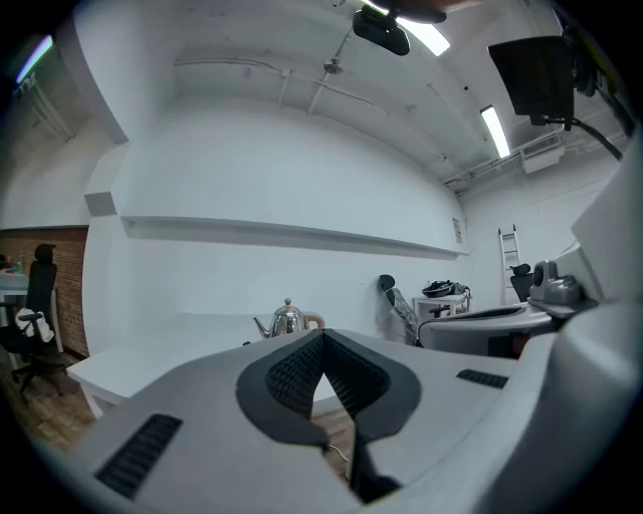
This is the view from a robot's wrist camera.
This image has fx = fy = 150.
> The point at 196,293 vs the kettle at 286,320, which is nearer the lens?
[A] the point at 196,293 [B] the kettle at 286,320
B
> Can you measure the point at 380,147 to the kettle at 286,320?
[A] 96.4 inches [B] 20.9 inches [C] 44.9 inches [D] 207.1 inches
A
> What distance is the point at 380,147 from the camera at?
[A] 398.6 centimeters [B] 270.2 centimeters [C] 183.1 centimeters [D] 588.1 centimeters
C
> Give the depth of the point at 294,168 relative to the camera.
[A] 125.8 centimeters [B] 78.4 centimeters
A
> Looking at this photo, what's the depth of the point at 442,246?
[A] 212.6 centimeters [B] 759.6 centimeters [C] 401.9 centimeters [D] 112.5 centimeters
A
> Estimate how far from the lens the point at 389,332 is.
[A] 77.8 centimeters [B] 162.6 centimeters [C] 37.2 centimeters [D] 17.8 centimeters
B
